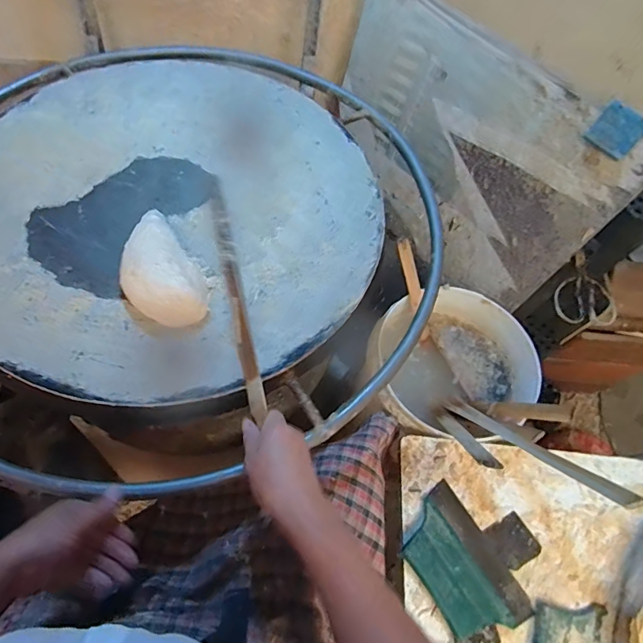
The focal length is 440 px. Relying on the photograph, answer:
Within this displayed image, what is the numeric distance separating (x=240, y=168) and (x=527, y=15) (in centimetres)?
71.8

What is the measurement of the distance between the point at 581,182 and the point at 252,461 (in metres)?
0.700

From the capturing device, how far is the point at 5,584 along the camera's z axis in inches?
14.15

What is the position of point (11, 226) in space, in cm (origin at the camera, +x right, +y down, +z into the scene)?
(-43.2, -13.2, 57.7)

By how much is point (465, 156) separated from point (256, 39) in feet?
1.640

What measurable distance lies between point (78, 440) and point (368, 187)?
3.307 ft

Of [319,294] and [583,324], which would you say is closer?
[319,294]

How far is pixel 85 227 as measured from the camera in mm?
588

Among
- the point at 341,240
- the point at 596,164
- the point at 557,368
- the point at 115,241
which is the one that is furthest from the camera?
the point at 557,368

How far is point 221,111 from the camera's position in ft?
2.410

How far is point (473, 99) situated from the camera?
0.835 meters

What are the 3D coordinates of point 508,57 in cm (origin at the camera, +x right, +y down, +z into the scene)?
(29.6, -42.6, 77.2)

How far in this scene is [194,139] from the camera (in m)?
0.700

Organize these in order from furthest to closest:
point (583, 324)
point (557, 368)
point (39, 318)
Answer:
point (557, 368)
point (583, 324)
point (39, 318)

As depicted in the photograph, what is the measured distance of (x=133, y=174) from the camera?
64.5 cm

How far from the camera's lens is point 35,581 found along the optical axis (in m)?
0.382

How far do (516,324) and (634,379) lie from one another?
0.985m

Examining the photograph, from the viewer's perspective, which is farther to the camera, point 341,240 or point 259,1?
point 259,1

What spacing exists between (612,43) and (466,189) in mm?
476

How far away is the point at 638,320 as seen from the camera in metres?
1.158

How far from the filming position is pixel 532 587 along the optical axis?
25.01 inches

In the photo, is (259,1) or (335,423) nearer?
(335,423)

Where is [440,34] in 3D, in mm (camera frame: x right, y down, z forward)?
(202, -503, 826)
